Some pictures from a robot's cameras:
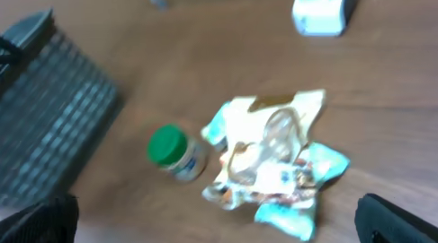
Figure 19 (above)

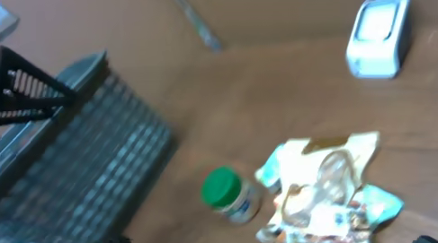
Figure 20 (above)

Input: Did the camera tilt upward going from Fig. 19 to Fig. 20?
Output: yes
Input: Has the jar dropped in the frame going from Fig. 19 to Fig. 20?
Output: yes
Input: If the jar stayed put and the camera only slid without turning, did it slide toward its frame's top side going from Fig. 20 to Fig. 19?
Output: no
